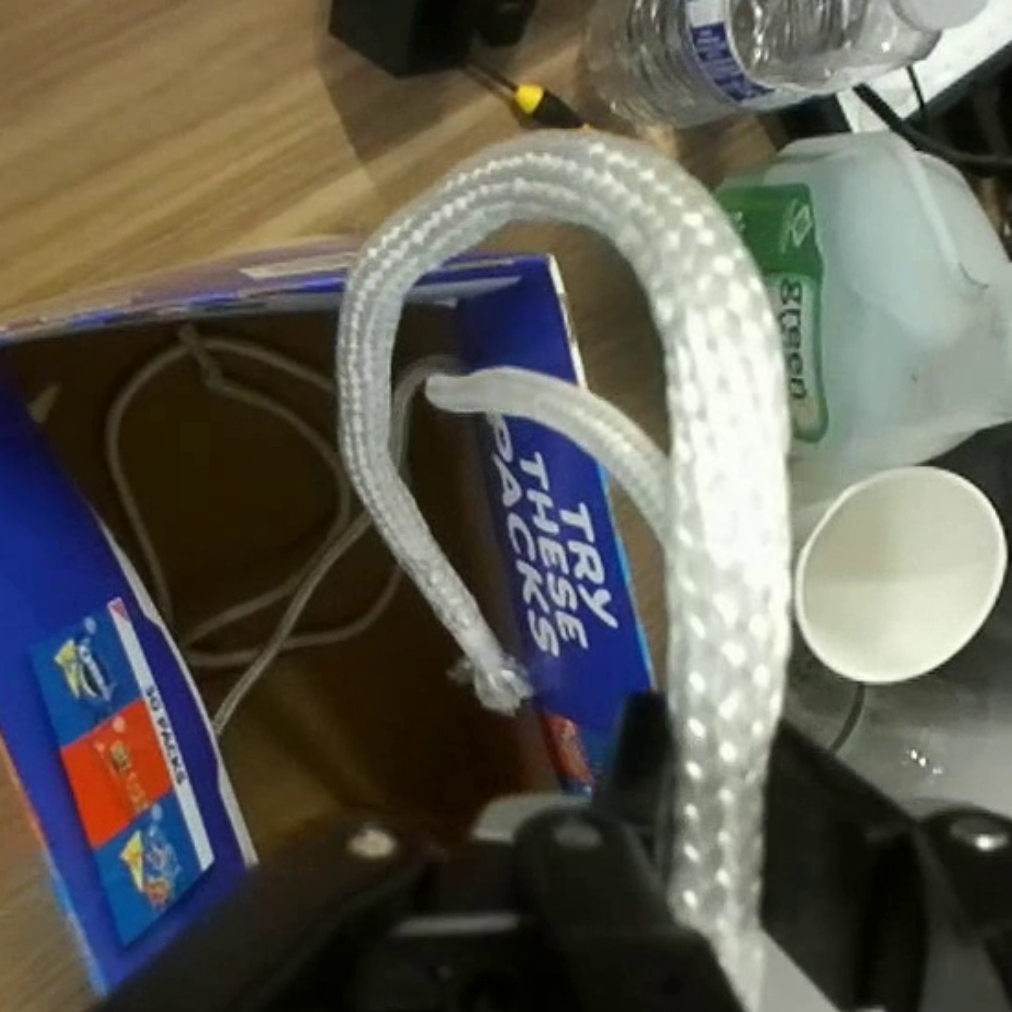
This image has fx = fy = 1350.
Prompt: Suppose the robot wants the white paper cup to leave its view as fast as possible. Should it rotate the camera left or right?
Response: left

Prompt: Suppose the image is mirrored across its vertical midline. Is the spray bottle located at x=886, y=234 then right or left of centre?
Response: left

